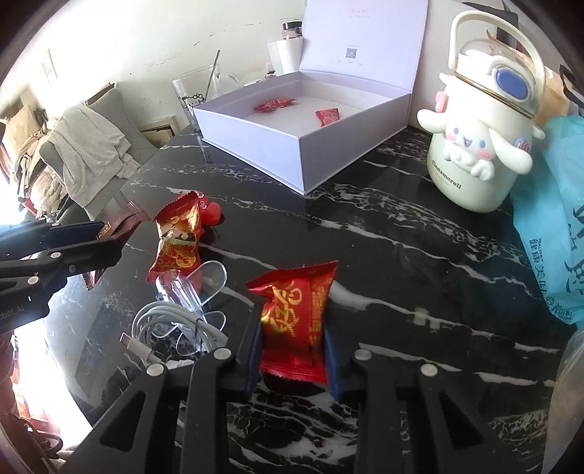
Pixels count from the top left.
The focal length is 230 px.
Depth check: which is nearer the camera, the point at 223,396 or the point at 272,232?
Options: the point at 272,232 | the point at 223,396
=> the point at 223,396
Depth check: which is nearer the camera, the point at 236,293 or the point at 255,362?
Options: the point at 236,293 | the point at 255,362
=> the point at 255,362
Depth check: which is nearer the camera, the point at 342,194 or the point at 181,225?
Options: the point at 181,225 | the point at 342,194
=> the point at 181,225
